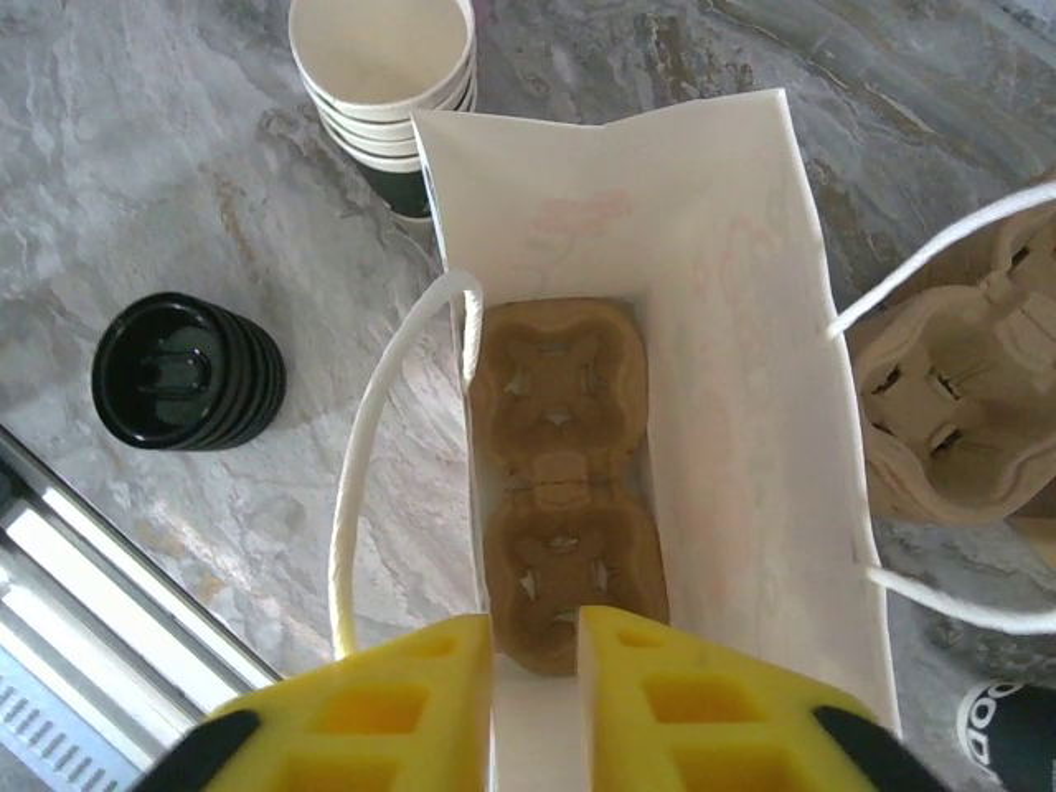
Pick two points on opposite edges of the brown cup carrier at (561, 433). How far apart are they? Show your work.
Actual size ≈ 19.1 cm
Endpoints: (550, 301), (577, 605)
Size in pixels = sqrt((577 - 550)^2 + (605 - 301)^2) = 305 px
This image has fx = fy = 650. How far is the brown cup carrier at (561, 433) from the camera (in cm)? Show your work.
Distance from the camera = focal length * actual size / size in pixels = 650 * 19.1 / 305 = 40.7 cm
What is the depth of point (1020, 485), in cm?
30.6
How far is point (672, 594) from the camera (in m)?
0.382
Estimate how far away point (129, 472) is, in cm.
42.0
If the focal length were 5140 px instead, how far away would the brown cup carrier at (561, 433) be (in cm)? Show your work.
Distance from the camera = focal length * actual size / size in pixels = 5140 * 19.1 / 305 = 321.9 cm
